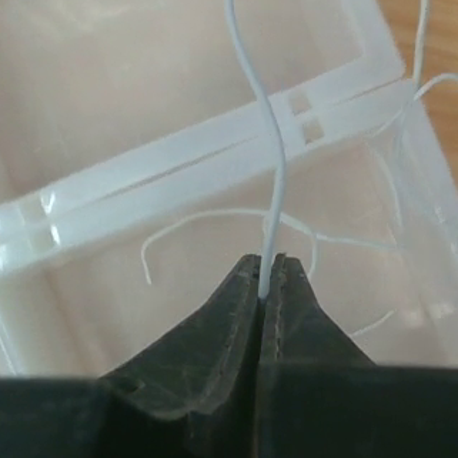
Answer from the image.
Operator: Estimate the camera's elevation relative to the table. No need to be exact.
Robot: 11 inches
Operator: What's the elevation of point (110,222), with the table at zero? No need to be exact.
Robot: 3 inches
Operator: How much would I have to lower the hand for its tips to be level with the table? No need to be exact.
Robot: 5 inches
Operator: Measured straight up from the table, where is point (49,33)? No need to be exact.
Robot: 0 inches
